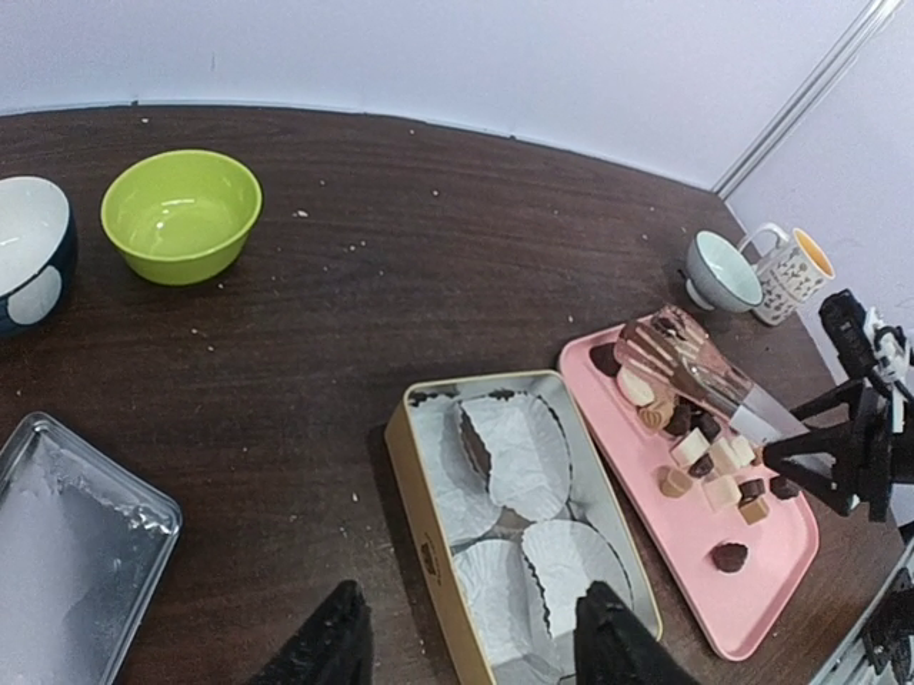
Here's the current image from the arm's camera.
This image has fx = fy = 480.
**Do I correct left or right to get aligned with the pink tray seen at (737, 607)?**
Right.

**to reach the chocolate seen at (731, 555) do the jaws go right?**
Yes.

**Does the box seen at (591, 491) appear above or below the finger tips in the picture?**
Above.

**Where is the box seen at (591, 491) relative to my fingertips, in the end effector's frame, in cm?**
Right: 7.7 centimeters, then down: 11.6 centimeters, then forward: 17.4 centimeters.

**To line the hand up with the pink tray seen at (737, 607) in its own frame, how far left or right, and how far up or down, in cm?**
Right: 22.3 centimeters, then down: 23.9 centimeters.

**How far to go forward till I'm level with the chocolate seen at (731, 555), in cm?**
17.2 centimeters.

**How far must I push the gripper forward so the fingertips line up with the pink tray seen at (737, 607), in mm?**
148 millimeters.

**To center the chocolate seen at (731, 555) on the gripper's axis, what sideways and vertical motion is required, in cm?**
Right: 21.0 centimeters, then down: 19.6 centimeters.

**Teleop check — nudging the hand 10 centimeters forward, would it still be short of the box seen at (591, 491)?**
Yes.

